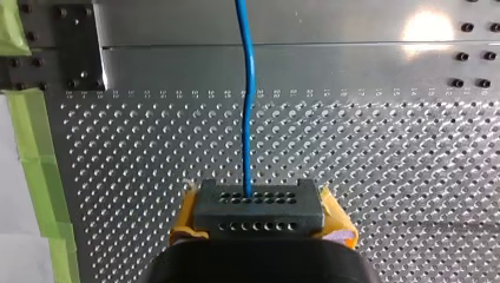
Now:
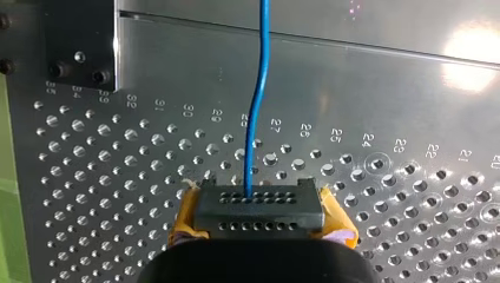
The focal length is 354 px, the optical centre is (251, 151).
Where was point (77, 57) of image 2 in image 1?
[82, 74]
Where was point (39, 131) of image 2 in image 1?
[65, 121]
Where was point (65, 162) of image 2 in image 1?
[82, 137]
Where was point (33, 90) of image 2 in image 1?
[59, 98]
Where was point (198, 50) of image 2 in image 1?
[146, 60]
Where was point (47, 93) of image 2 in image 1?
[67, 98]
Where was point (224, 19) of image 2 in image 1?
[157, 42]
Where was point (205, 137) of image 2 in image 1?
[159, 107]
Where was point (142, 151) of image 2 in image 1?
[126, 122]
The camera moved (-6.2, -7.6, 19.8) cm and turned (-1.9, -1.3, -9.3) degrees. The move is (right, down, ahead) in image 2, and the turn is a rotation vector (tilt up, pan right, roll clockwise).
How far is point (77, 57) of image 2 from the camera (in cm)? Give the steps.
Same point in image 1: (82, 74)
Lens distortion: small
Corrected for the turn = (82, 74) rotated by (1.9, 1.3, 9.3) degrees = (106, 37)
Parallax in x = 106 − 77 = 29 px
Pixels from centre = 106 − 251 = -145 px
Depth = (focal length × move right − pixels from centre × move ahead) ÷ parallax = (354 × (-6.2) − (-145) × 19.8) ÷ 29 = (-2194.8 − (-2871)) ÷ 29 = 676.2 ÷ 29 = 23.3 cm
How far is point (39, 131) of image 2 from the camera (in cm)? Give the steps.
Same point in image 1: (65, 121)
Lens distortion: small
Corrected for the turn = (65, 121) rotated by (1.9, 1.3, 9.3) degrees = (82, 81)
Parallax in y = 81 − 131 = -50 px
Pixels from centre = 81 − 151 = -70 px
Depth = (focal length × move down − pixels from centre × move ahead) ÷ parallax = (354 × (-7.6) − (-70) × 19.8) ÷ (-50) = (-2690.4 − (-1386)) ÷ (-50) = -1304.4 ÷ (-50) = 26.1 cm
